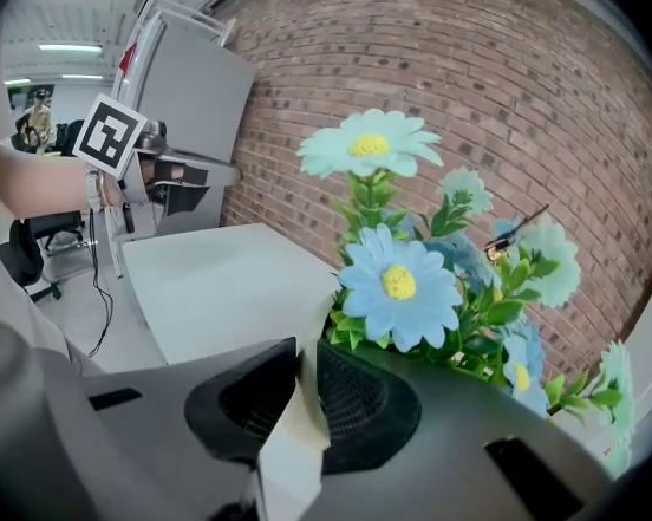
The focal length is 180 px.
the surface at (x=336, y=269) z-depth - 0.716 m
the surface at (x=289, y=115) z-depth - 0.643 m
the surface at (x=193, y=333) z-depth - 0.271 m
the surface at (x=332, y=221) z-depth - 0.693 m
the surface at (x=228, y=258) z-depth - 0.506 m
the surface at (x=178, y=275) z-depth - 0.359 m
